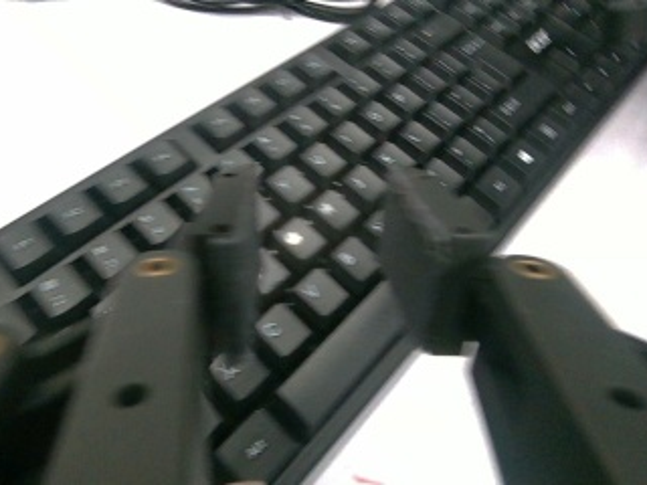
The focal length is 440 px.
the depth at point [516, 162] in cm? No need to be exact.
Approximately 20cm

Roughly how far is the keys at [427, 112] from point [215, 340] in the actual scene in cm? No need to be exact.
Approximately 16cm

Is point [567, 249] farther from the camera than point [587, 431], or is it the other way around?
Point [567, 249]

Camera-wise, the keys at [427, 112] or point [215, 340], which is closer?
Point [215, 340]

